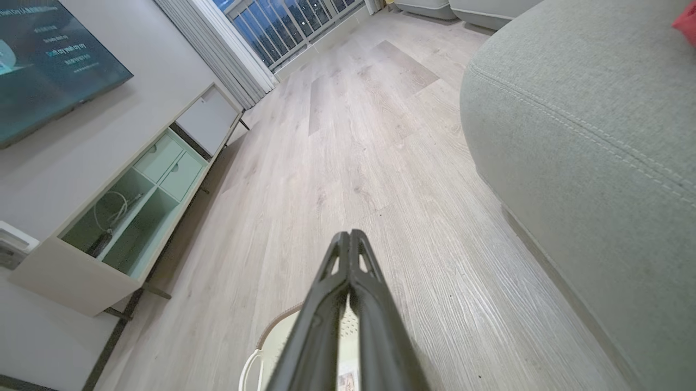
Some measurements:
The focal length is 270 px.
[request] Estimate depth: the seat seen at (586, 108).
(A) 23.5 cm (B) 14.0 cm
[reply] (A) 23.5 cm
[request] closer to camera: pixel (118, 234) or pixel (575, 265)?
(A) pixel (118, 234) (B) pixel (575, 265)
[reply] (B) pixel (575, 265)
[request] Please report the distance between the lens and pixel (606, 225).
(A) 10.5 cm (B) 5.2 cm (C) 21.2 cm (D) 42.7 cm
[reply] (C) 21.2 cm
